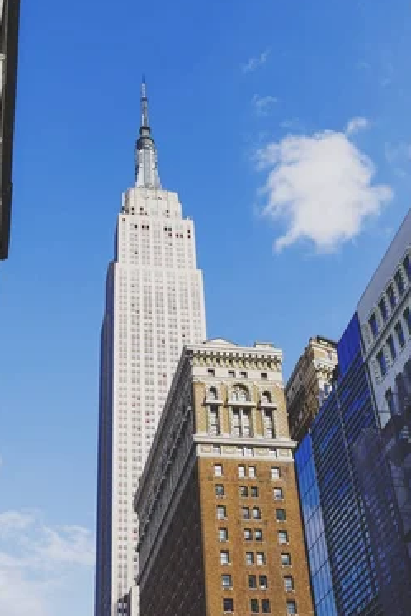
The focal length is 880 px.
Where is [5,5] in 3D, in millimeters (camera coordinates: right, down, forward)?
(-9885, -14962, 42461)

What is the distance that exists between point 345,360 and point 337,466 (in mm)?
9918

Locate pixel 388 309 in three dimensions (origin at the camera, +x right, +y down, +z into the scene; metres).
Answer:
(13.31, 0.09, 64.46)

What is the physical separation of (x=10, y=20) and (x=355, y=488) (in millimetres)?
44808

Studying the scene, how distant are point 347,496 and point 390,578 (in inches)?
734

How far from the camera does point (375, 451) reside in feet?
188

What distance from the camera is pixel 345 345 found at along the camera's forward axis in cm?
7301

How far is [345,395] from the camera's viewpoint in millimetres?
73169

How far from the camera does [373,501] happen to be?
57436 mm

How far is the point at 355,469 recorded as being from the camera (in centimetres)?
6496

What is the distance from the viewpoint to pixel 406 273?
61666 mm

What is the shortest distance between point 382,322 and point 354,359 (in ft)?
20.9

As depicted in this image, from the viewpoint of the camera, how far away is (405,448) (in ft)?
181

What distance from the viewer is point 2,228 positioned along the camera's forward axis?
194ft

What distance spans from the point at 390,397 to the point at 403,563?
11.0m

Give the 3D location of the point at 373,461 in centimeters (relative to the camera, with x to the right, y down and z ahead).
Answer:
(1084, 989, 5753)

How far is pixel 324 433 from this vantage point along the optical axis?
81002mm
